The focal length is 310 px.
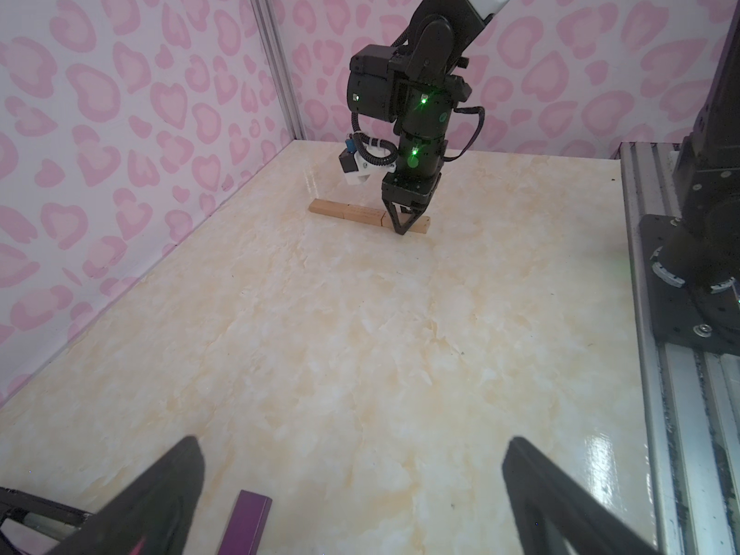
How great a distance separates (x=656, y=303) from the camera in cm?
36.6

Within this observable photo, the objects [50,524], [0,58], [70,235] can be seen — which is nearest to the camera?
[50,524]

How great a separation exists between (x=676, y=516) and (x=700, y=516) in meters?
0.016

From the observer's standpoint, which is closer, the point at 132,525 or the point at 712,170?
the point at 132,525

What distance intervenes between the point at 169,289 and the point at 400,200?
0.399 m

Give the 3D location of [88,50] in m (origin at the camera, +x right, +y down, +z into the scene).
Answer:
(-0.420, -0.317, 0.436)

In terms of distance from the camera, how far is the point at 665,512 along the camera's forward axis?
259 mm

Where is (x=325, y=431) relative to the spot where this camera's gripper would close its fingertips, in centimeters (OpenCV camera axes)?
(-4.3, 10.2, 23.0)

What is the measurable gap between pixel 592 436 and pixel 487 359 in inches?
4.17

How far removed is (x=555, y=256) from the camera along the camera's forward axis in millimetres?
443

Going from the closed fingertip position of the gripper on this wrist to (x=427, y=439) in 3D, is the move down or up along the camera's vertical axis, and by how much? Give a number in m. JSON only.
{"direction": "down", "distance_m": 0.099}

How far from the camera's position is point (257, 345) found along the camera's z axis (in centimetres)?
40.7

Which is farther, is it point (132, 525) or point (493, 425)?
point (493, 425)

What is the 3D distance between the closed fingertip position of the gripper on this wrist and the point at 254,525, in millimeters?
250

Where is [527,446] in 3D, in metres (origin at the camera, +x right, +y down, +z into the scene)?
(0.043, 0.043, 0.088)

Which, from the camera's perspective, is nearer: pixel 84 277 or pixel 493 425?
pixel 493 425

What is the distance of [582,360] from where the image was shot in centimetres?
34.4

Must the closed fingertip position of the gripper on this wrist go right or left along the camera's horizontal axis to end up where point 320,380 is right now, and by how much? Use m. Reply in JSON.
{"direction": "left", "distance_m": 0.054}

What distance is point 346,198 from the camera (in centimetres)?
60.5

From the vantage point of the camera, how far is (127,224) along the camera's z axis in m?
0.525

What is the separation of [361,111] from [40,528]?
53.0 cm

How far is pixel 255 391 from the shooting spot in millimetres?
364

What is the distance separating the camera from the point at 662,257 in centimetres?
38.5

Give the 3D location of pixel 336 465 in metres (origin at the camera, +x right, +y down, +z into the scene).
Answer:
(-0.034, 0.172, 0.304)

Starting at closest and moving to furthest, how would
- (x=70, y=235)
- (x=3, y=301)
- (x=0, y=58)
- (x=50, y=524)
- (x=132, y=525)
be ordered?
1. (x=132, y=525)
2. (x=50, y=524)
3. (x=0, y=58)
4. (x=3, y=301)
5. (x=70, y=235)

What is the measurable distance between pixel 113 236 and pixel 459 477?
61.5 cm

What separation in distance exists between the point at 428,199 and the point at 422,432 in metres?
0.270
